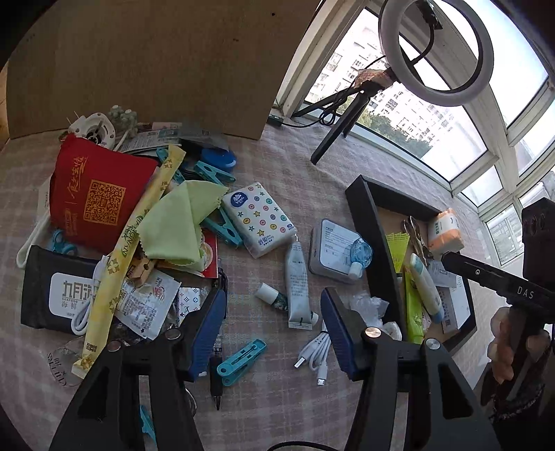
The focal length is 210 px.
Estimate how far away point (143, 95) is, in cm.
21.2
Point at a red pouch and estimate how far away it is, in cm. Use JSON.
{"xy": [97, 185], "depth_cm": 13.3}
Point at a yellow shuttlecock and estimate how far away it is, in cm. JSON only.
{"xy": [398, 241], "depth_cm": 27.0}
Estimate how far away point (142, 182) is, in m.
0.168
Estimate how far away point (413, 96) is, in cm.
39.2
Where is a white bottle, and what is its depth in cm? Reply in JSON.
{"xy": [295, 266], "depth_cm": 22.4}
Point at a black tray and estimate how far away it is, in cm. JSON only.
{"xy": [365, 194], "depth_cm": 29.8}
